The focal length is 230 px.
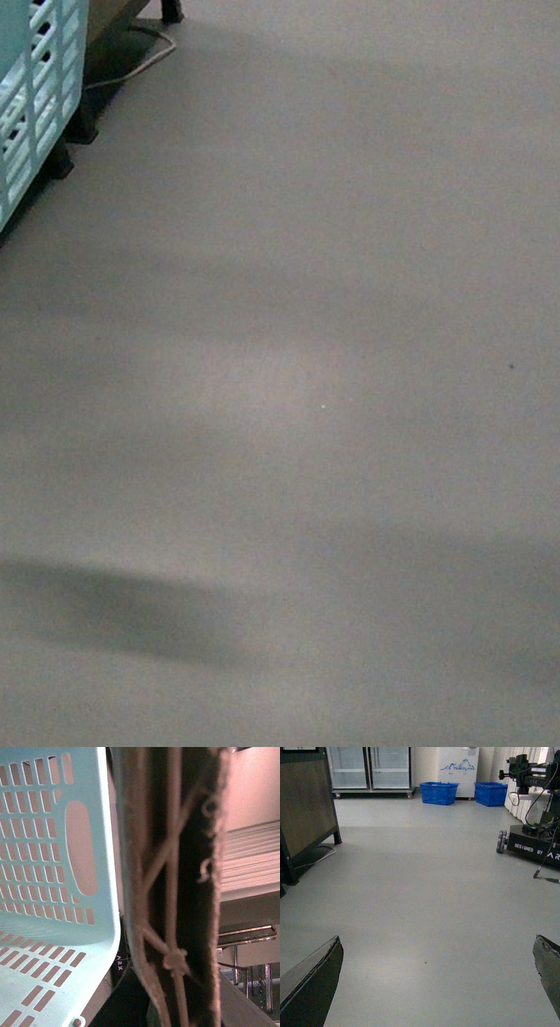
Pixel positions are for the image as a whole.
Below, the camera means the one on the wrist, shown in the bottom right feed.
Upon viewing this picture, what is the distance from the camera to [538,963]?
0.093 meters

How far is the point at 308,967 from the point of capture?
0.247 feet

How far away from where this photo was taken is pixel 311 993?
2.90 inches

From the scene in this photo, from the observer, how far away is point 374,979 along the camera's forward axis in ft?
2.422

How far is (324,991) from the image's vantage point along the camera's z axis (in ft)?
0.264

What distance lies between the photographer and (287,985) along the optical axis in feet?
0.222

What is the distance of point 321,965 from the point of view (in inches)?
3.19

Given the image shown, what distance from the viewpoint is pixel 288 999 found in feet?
0.208

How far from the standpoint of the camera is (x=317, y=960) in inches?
3.09
